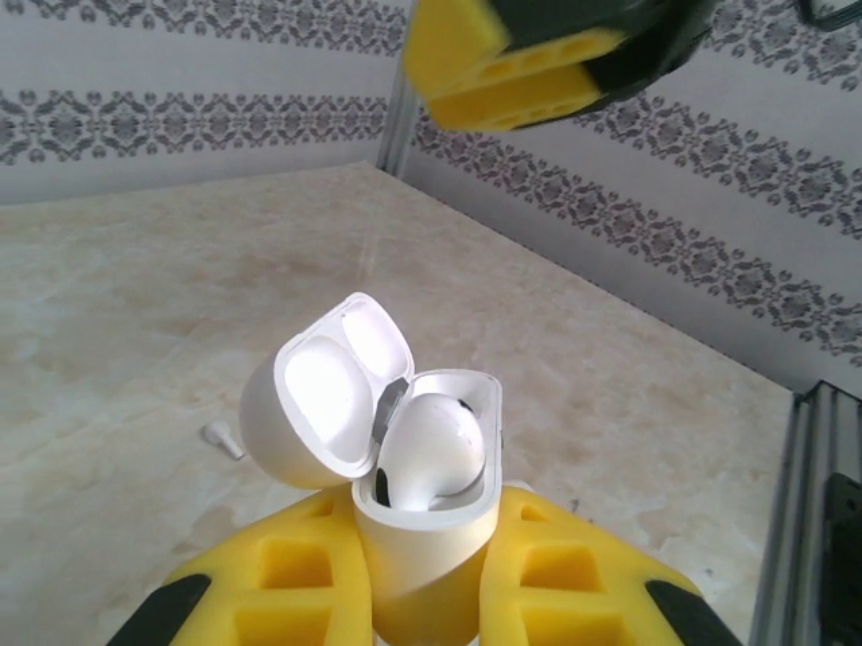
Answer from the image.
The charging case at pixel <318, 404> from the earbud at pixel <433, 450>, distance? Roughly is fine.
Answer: around 2 cm
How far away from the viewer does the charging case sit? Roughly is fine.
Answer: around 8 cm
